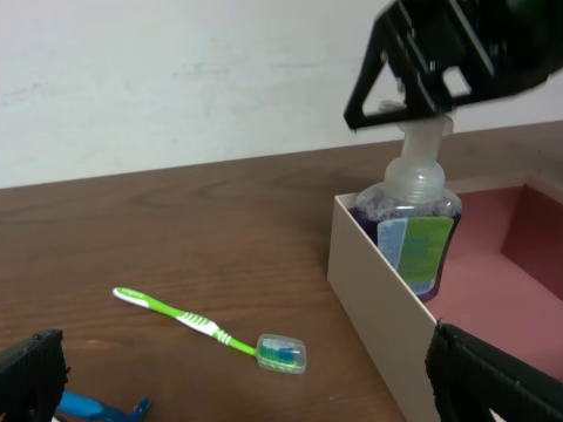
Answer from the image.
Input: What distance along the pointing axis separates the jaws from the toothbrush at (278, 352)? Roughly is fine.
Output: 134 mm
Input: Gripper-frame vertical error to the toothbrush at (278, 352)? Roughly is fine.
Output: 142 mm down
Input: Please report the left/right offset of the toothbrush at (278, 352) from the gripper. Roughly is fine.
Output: 30 mm to the right
